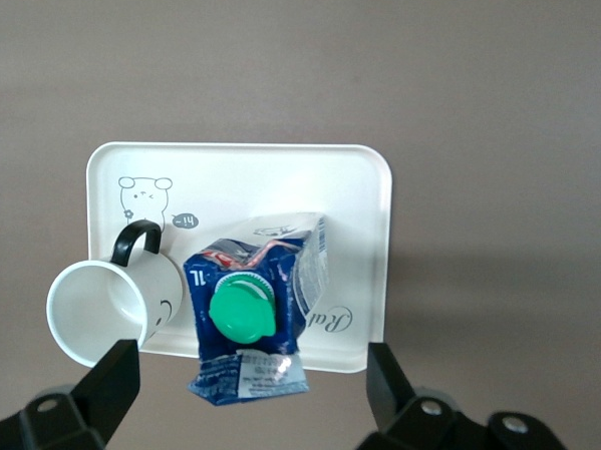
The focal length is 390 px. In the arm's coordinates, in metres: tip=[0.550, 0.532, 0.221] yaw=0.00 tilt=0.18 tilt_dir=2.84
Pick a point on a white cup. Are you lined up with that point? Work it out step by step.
White cup: at (102, 304)
Going straight down, the gripper lands at: (265, 337)
Error right in the picture ≈ -0.203 m
Error up in the picture ≈ -0.045 m, after correcting for the viewing angle (in raw pixels, the point is above the landing spot)
Picture right, in the arm's axes = (cos(yaw), sin(yaw)) = (cos(0.00), sin(0.00)) = (1.000, 0.000)
Picture up, in the arm's axes = (-sin(yaw), cos(yaw)) = (0.000, 1.000)
Move = error right * picture right + error up * picture up = -0.203 * (1.000, 0.000) + (-0.045) * (0.000, 1.000) = (-0.203, -0.045) m
Target = tip + move = (0.550, 0.532) + (-0.203, -0.045) = (0.347, 0.487) m
Distance to move = sqrt((-0.203)^2 + (-0.045)^2) = 0.208 m
Lined up (within 0.02 m)? 0.208 >= 0.02, so no
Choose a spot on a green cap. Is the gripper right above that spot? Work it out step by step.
Green cap: at (243, 305)
Going straight down, the gripper lands at: (265, 337)
Error right in the picture ≈ -0.011 m
Error up in the picture ≈ 0.015 m
Picture right, in the arm's axes = (cos(yaw), sin(yaw)) = (cos(0.00), sin(0.00)) = (1.000, 0.000)
Picture up, in the arm's axes = (-sin(yaw), cos(yaw)) = (0.000, 1.000)
Move = error right * picture right + error up * picture up = -0.011 * (1.000, 0.000) + 0.015 * (0.000, 1.000) = (-0.011, 0.015) m
Target = tip + move = (0.550, 0.532) + (-0.011, 0.015) = (0.539, 0.547) m
Distance to move = sqrt((-0.011)^2 + 0.015^2) = 0.019 m
Lined up (within 0.02 m)? 0.019 < 0.02, so yes
